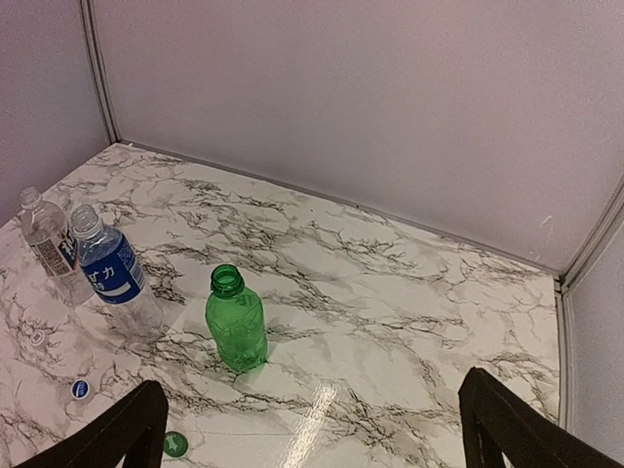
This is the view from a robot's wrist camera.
Would a person facing the camera need to reach to their right to get the shiny blue label at (x=115, y=277)?
Options: yes | no
-> yes
Suppose the image is a map with north at the top. Is the shiny blue label at (x=115, y=277) north of the blue cap at (x=81, y=389)?
Options: no | yes
-> yes
Which way, left or right in the camera view, would the blue cap at (x=81, y=389) need to slide to close the horizontal gap with the green cap at (x=176, y=444)?
Options: right | left
-> right
Suppose the picture is spun 180°: on which side of the green bottle at (x=235, y=314) does the blue cap at (x=81, y=389) land, right or left?
Options: left | right
-> right
If a box is put right beside the shiny blue label at (x=115, y=277) on its right-hand side in the picture, is it horizontally closer to the green bottle at (x=235, y=314) than the shiny blue label at (x=115, y=277) is?
Options: yes | no
-> yes
